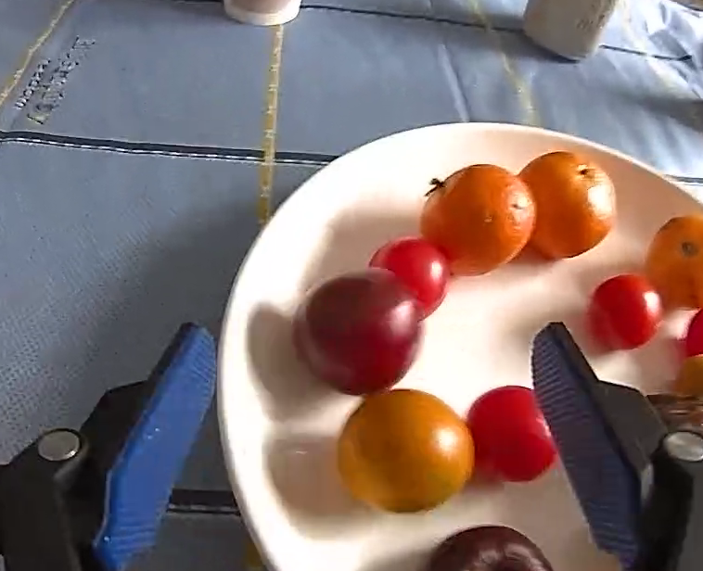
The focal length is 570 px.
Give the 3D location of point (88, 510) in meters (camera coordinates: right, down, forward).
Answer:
(-0.036, 0.032, 0.068)

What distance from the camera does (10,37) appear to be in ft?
0.974

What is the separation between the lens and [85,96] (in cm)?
27.4

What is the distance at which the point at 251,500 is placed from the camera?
13.7 cm

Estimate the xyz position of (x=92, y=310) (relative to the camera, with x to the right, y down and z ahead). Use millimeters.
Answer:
(-99, 12, 203)

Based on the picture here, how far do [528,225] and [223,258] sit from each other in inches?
4.75

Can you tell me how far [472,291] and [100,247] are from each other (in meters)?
0.153

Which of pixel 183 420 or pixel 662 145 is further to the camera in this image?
pixel 662 145

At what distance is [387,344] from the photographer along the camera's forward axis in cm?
16.5

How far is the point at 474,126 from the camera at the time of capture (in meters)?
0.248

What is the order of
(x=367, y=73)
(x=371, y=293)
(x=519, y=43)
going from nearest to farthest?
1. (x=371, y=293)
2. (x=367, y=73)
3. (x=519, y=43)

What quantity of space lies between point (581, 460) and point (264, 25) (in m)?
0.337

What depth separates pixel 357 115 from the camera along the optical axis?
299 mm

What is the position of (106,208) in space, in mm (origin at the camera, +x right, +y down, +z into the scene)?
(-108, -31, 233)

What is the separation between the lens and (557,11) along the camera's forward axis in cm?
35.2

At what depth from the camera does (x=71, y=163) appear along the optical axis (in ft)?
0.802

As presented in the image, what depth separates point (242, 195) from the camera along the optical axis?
25.0 cm

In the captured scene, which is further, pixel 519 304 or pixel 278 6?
pixel 278 6

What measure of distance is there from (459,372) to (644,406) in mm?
118

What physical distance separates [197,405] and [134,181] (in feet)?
0.561

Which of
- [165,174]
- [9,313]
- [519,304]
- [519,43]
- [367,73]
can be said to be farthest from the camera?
[519,43]

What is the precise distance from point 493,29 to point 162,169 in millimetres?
279

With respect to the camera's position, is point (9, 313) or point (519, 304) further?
point (519, 304)
